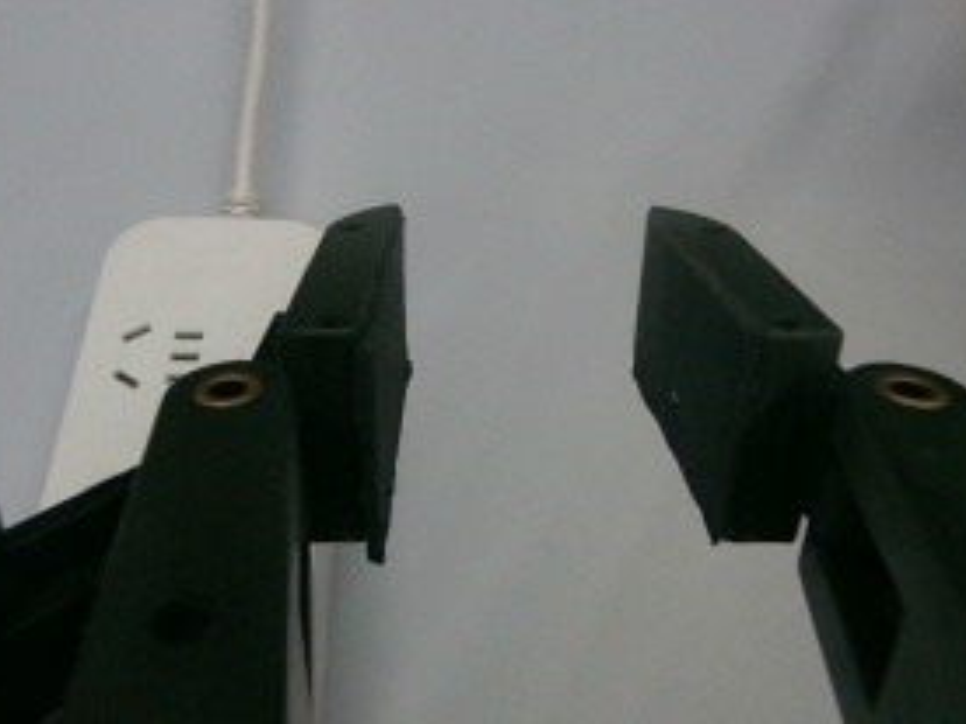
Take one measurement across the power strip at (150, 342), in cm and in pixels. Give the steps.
Physical span ≈ 9.4 cm
Opposite edges: (39, 504), (238, 217)
Apparent span = √((238 - 39)² + (504 - 217)²) = 349 px
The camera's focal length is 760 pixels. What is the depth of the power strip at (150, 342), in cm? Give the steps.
Distance from the camera = focal length × physical span / apparent span = 760 × 9.4 / 349 = 20.5 cm
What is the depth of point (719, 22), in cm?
33.0
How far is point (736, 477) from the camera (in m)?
0.08
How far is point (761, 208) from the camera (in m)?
0.28
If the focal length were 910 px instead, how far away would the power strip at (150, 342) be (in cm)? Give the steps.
Distance from the camera = focal length × physical span / apparent span = 910 × 9.4 / 349 = 24.5 cm
